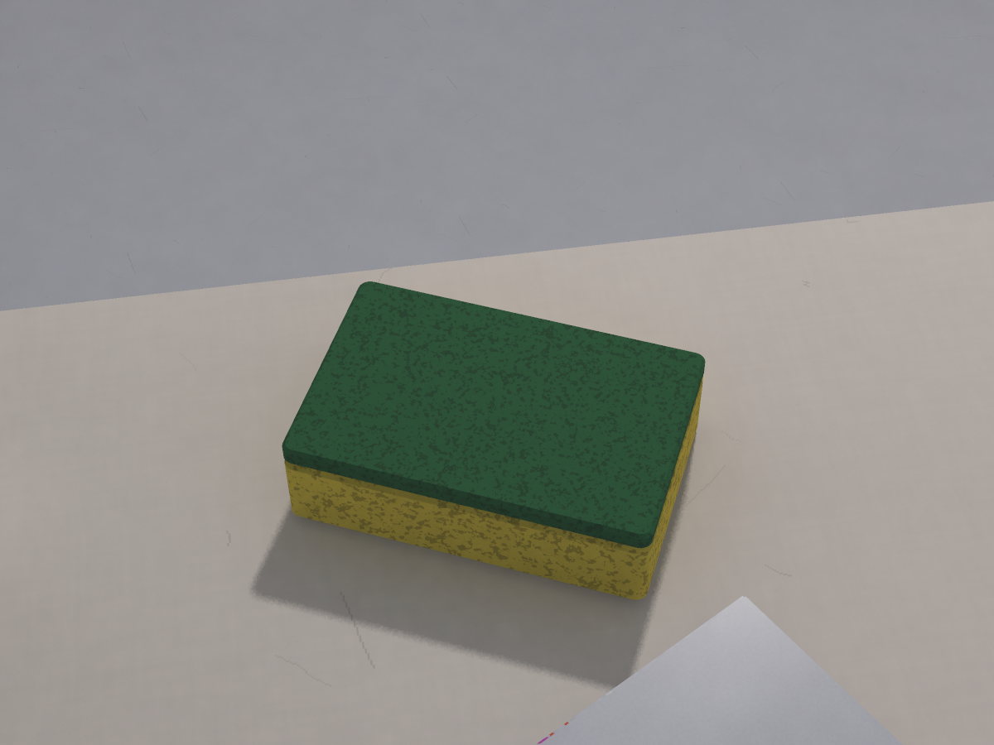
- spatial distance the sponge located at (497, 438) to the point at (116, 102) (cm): 123.8
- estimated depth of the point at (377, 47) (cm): 170.2
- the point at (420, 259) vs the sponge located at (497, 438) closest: sponge located at (497, 438)
